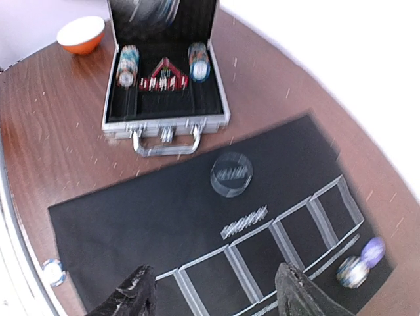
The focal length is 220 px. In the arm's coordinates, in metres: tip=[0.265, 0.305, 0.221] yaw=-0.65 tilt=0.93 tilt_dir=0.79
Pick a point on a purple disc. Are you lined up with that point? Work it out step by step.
Purple disc: pixel (373, 250)
Spot straight below the gripper: (189, 273)
Offset right in the picture ≈ 0.322 m
Offset up in the picture ≈ 0.003 m
Picture right, in the arm's axes = (cos(yaw), sin(yaw)) = (cos(-0.65), sin(-0.65)) = (0.796, -0.605)
Picture up, in the arm's axes = (-sin(yaw), cos(yaw)) = (0.605, 0.796)
Move = offset right × picture right + offset up × picture up = 0.322 × (0.796, -0.605) + 0.003 × (0.605, 0.796) = (0.258, -0.192) m
New position = tip + move = (0.265, 0.305) + (0.258, -0.192) = (0.523, 0.113) m
Distance to move = √(0.258² + (-0.192)²) = 0.322 m
Lined up (within 0.02 m)? 0.322 ≥ 0.02, so no
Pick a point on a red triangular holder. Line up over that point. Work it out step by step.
Red triangular holder: pixel (165, 75)
Spot straight below the gripper: (189, 273)
Offset right in the picture ≈ -0.063 m
Offset up in the picture ≈ 0.341 m
Picture right, in the arm's axes = (cos(yaw), sin(yaw)) = (cos(-0.65), sin(-0.65)) = (0.796, -0.605)
Picture up, in the arm's axes = (-sin(yaw), cos(yaw)) = (0.605, 0.796)
Move = offset right × picture right + offset up × picture up = -0.063 × (0.796, -0.605) + 0.341 × (0.605, 0.796) = (0.156, 0.310) m
New position = tip + move = (0.265, 0.305) + (0.156, 0.310) = (0.421, 0.615) m
Distance to move = √(0.156² + 0.310²) = 0.347 m
Lined up to begin with (within 0.02 m)? 0.347 ≥ 0.02, so no
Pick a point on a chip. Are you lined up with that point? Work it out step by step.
Chip: pixel (351, 271)
Spot straight below the gripper: (189, 273)
Offset right in the picture ≈ 0.242 m
Offset up in the picture ≈ -0.022 m
Picture right, in the arm's axes = (cos(yaw), sin(yaw)) = (cos(-0.65), sin(-0.65)) = (0.796, -0.605)
Picture up, in the arm's axes = (-sin(yaw), cos(yaw)) = (0.605, 0.796)
Move = offset right × picture right + offset up × picture up = 0.242 × (0.796, -0.605) + (-0.022) × (0.605, 0.796) = (0.179, -0.164) m
New position = tip + move = (0.265, 0.305) + (0.179, -0.164) = (0.444, 0.141) m
Distance to move = √(0.179² + (-0.164)²) = 0.243 m
Lined up (within 0.02 m)? 0.243 ≥ 0.02, so no
